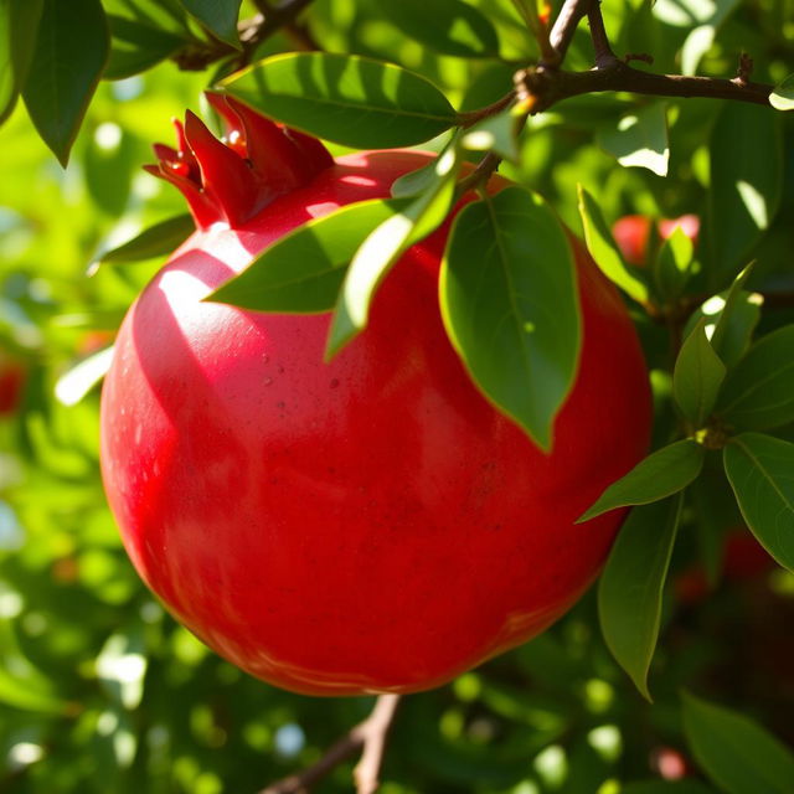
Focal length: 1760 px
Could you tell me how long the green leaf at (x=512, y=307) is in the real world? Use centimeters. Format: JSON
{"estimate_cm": 4.1}
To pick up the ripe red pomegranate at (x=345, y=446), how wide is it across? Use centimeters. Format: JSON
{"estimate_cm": 9.8}
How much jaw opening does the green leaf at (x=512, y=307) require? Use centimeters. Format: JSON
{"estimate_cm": 2.2}
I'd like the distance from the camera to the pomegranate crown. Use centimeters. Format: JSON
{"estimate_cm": 34.1}
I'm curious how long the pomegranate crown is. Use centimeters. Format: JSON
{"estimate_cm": 3.6}
